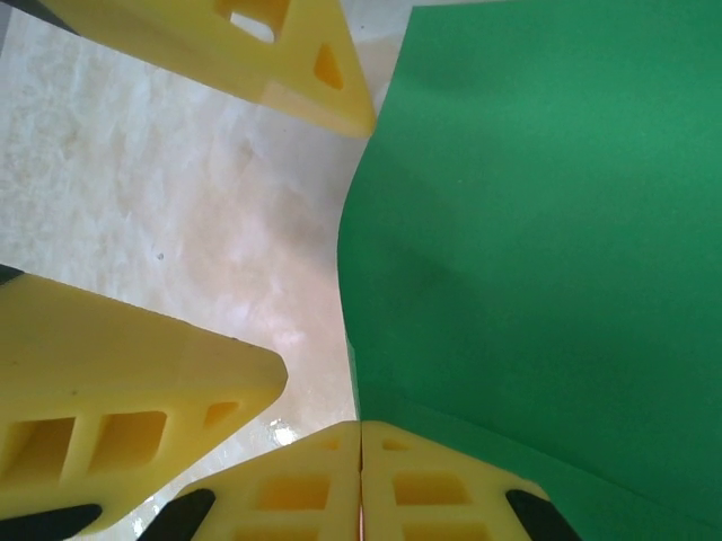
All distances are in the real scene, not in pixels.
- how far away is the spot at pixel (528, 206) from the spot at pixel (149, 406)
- ~9.4 cm
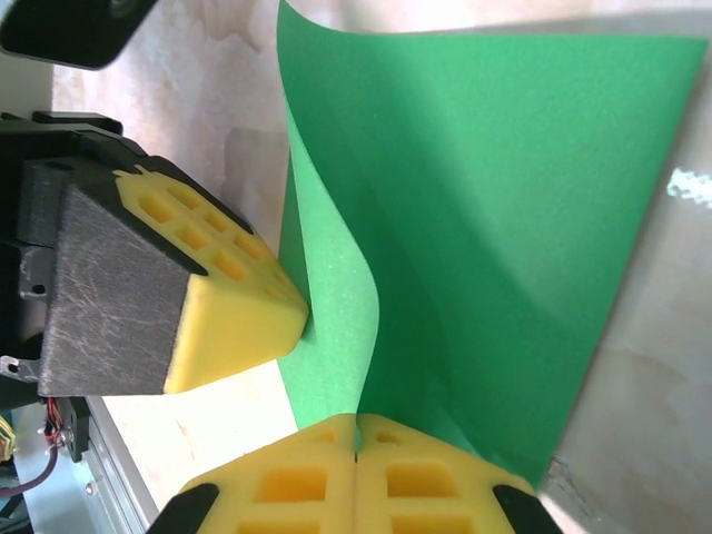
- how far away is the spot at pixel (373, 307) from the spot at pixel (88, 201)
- ~7.1 cm
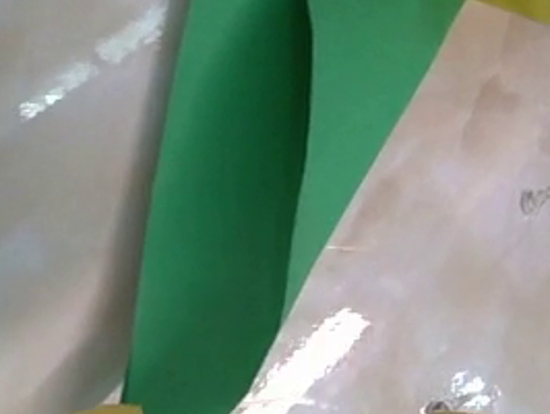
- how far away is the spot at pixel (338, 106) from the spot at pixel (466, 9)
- ~4.3 cm
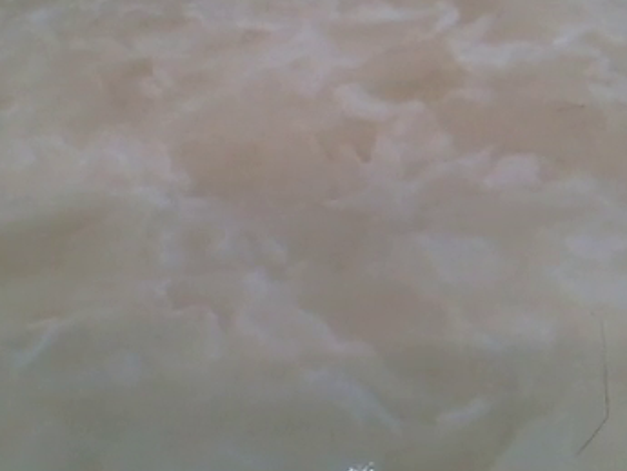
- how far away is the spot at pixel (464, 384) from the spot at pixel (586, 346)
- ~3.4 cm
